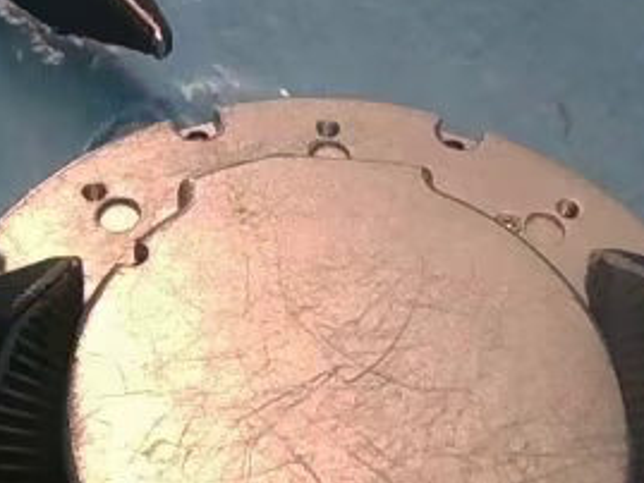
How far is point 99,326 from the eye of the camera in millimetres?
95

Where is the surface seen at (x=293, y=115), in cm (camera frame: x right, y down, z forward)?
(-0.4, -1.7, 12.5)

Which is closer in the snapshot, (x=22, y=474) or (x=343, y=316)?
(x=22, y=474)

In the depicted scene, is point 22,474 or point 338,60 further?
point 338,60

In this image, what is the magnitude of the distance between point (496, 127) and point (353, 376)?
10.4cm

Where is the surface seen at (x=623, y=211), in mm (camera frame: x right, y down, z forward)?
(37, -4, 119)

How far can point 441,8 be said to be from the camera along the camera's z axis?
207 mm

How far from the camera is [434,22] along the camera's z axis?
0.205 metres

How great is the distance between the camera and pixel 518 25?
0.204 m

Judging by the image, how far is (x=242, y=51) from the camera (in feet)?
0.659

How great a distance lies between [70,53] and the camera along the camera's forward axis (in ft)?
0.648

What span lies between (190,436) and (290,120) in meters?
0.050

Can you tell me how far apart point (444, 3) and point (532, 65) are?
0.025 m

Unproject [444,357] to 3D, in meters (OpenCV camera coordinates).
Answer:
(0.012, 0.012, 0.098)

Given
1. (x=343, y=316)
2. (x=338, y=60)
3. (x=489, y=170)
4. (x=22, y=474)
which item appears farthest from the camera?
(x=338, y=60)

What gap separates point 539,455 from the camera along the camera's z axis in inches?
3.66

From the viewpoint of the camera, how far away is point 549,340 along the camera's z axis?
101 millimetres

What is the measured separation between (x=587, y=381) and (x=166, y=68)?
12.6 centimetres

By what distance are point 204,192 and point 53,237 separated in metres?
0.018

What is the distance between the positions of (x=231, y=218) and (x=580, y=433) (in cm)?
4.2

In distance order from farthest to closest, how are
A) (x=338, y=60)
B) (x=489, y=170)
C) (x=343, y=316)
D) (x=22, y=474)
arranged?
1. (x=338, y=60)
2. (x=489, y=170)
3. (x=343, y=316)
4. (x=22, y=474)

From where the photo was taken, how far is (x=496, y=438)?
0.093 meters
